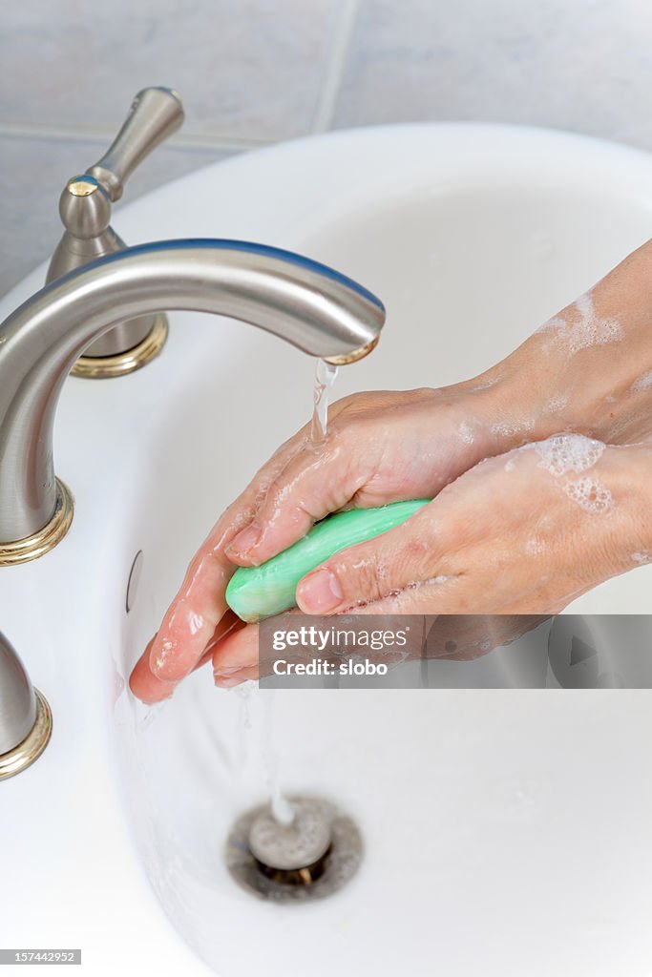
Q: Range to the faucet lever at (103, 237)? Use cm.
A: 73.1
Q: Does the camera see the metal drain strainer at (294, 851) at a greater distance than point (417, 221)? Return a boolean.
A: false
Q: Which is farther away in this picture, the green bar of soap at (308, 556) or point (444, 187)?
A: point (444, 187)
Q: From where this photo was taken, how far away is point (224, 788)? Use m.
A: 0.749
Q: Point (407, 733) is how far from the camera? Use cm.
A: 79.1
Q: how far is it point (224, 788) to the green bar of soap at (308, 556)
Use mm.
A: 116
